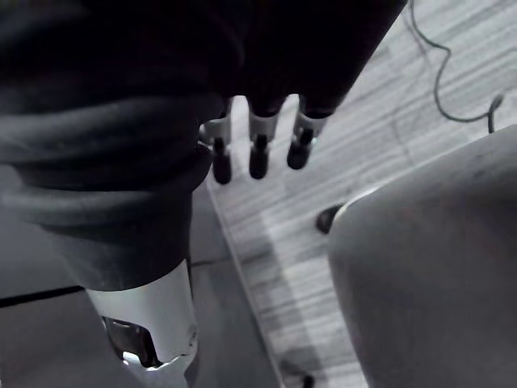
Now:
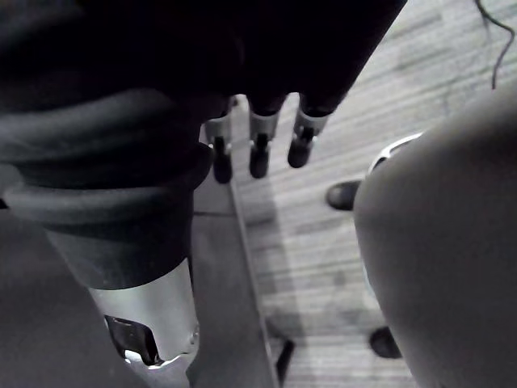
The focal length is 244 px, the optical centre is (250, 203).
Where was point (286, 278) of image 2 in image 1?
[293, 310]
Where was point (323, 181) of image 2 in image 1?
[311, 209]
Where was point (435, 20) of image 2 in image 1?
[383, 53]
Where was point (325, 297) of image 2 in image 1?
[335, 323]
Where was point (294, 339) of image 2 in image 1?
[313, 373]
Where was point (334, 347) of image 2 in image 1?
[353, 375]
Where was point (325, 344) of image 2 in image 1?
[343, 374]
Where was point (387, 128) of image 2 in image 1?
[360, 153]
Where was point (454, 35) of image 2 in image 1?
[403, 64]
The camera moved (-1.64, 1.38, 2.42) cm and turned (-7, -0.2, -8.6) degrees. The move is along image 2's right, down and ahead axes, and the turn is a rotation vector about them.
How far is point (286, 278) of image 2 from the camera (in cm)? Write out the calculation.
In image 1: (293, 310)
Lens distortion: small
With the camera's turn undone = (293, 310) rotated by (7, 0.2, 8.6) degrees = (278, 281)
Disparity in x = 278 - 286 = -8 px, too small to triangulate
Depth by eye ≈ 59.3 cm
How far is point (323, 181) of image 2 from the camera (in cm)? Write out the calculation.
In image 1: (311, 209)
Lens distortion: small
With the camera's turn undone = (311, 209) rotated by (7, 0.2, 8.6) degrees = (313, 188)
Disparity in x = 313 - 323 = -10 px
Pixels from centre = 313 - 250 = 63 px
Depth = (focal length * move right - pixels from centre * move ahead) / disparity = (244 * (-1.64) - 63 * 2.42) / (-10) = (-400.16 - 152.46) / (-10) = -552.62 / (-10) = 55.3 cm
